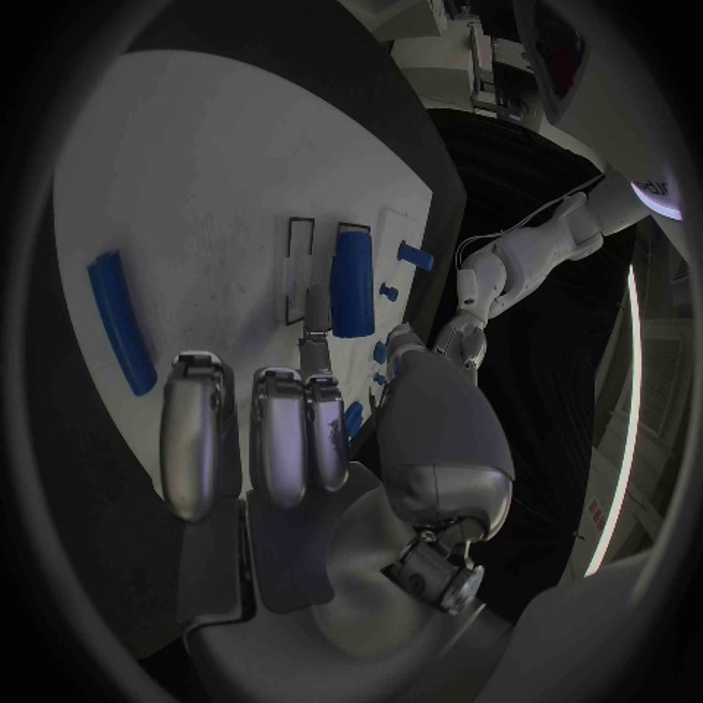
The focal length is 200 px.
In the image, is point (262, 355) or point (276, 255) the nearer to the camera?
point (276, 255)

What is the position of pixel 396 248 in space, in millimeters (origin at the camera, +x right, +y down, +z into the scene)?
(60, -99, 221)

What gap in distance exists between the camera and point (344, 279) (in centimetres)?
13.1

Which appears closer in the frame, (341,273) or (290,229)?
(290,229)

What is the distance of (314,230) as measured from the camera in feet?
0.373

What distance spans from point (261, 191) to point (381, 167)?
0.406ft

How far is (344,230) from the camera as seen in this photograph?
127 mm

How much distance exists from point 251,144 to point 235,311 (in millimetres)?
77

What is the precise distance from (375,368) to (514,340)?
0.708 meters

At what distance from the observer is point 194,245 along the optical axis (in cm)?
7.3

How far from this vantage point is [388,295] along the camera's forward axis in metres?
0.221

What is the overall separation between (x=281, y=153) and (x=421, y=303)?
15.69 inches

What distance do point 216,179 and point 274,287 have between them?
0.215ft

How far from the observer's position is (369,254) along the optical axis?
135 mm

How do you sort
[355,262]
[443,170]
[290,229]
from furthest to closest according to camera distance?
1. [443,170]
2. [355,262]
3. [290,229]

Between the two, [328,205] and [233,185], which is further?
[328,205]

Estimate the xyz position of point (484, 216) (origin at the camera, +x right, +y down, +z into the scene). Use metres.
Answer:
(0.812, -0.638, 0.892)

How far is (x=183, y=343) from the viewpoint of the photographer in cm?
8.6

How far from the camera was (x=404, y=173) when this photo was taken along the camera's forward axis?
0.611 ft

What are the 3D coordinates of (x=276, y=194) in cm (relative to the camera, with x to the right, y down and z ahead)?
(-4.1, -7.3, 9.6)

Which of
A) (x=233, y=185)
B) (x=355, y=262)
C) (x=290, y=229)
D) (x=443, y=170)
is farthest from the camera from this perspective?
(x=443, y=170)

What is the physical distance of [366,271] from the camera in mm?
135

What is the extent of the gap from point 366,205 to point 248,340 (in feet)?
0.445
